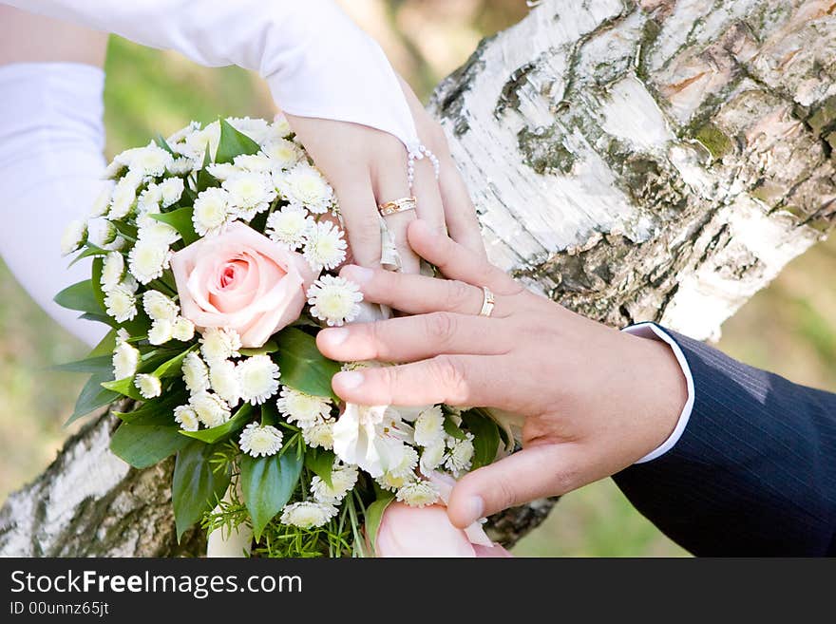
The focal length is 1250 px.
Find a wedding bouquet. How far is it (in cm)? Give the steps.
Position in the image: (249, 349)
Endpoints: (131, 152), (370, 551)
Size in pixels = sqrt((370 - 131)^2 + (551 - 152)^2) = 465 px
True size ≈ 23.2 cm
Depth = focal length * true size / size in pixels = 1250 * 23.2 / 465 = 62.4 cm
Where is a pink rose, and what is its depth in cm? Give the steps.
Position in the image: (241, 283)
Endpoints: (171, 268), (304, 296)
Size in pixels = sqrt((304 - 171)^2 + (296 - 268)^2) = 136 px
True size ≈ 6.5 cm
Depth = focal length * true size / size in pixels = 1250 * 6.5 / 136 = 59.7 cm
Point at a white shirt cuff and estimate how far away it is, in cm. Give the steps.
Position in the image: (689, 380)
Endpoints: (655, 325), (673, 447)
Size in pixels = sqrt((673 - 655)^2 + (447 - 325)^2) = 123 px
True size ≈ 6.9 cm
Depth = focal length * true size / size in pixels = 1250 * 6.9 / 123 = 70.1 cm
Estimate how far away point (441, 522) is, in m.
0.637
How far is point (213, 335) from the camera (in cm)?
60.0
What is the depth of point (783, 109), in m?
0.706
